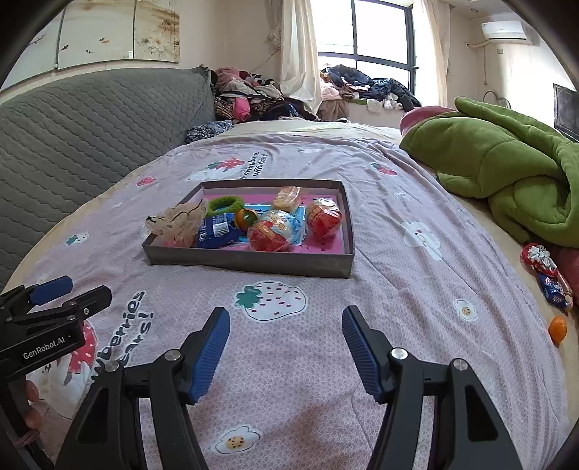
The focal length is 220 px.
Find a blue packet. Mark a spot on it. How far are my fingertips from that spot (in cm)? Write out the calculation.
Where the fingertips would meet: at (289, 314), depth ≈ 12.9 cm
Blue packet: at (218, 230), depth ≈ 30.2 cm
Ahead = object depth - fingertip depth = 30.2 - 12.9 = 17.3 cm
Right of the fingertips ≈ -9.8 cm
Down from the fingertips ≈ -6.8 cm
Straight-line distance = √(ahead² + right² + down²) = √(17.3² + (-9.8)² + (-6.8)²) = 21.0 cm
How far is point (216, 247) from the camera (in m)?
0.306
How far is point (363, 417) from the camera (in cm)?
12.9
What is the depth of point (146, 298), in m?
0.236
